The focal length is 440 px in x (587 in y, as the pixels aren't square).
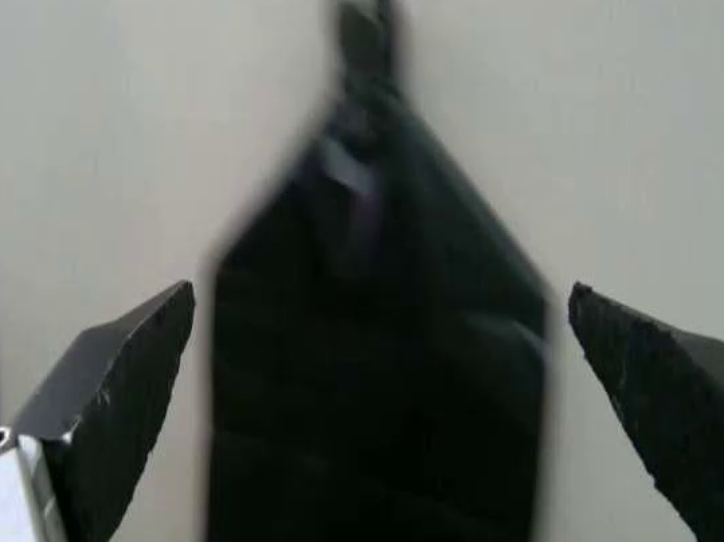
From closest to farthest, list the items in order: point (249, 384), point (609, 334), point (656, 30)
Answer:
point (609, 334)
point (656, 30)
point (249, 384)

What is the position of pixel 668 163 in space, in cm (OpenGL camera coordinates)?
(19.3, 5.1, -28.8)

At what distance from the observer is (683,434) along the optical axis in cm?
8.6

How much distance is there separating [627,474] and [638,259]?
11.1 cm

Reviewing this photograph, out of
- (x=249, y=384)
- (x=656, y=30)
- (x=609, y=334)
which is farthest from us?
(x=249, y=384)

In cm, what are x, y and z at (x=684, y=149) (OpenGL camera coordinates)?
(20.0, 5.7, -28.5)

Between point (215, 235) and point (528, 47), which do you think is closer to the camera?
point (528, 47)

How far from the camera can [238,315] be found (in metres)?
0.392

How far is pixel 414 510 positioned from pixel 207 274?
0.839 feet

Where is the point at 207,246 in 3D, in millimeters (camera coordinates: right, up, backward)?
(-155, 18, -427)

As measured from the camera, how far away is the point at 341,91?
34.0cm

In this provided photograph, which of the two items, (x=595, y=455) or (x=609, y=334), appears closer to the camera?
(x=609, y=334)

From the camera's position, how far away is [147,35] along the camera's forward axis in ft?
1.431

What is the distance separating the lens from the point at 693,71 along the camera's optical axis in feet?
0.922

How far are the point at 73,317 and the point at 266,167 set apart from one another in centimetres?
30.9

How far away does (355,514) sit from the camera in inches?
14.31

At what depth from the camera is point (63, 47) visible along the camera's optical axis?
0.482 m

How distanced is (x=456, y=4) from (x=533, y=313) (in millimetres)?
178

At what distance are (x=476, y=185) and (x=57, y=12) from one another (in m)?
0.493

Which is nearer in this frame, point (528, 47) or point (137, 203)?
point (528, 47)

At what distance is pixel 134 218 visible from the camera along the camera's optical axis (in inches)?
18.02

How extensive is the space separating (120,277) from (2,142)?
244 mm

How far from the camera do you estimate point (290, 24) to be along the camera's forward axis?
14.89 inches
